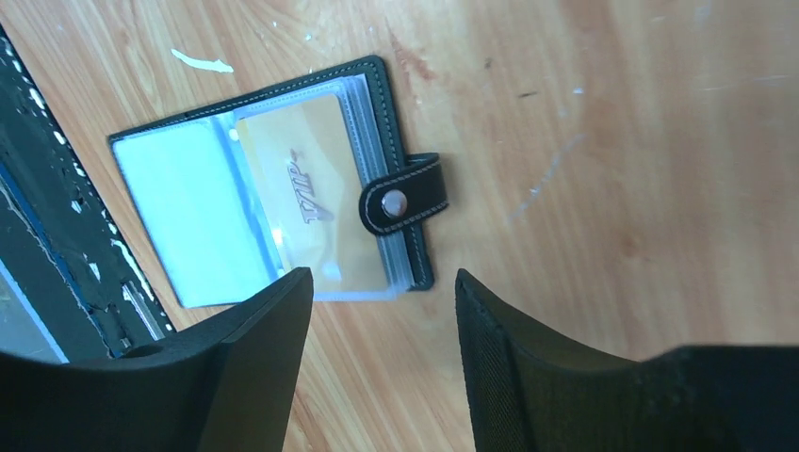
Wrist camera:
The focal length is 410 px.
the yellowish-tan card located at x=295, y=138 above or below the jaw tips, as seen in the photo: above
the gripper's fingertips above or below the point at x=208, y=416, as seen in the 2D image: above
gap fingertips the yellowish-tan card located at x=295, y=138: 2.7 inches
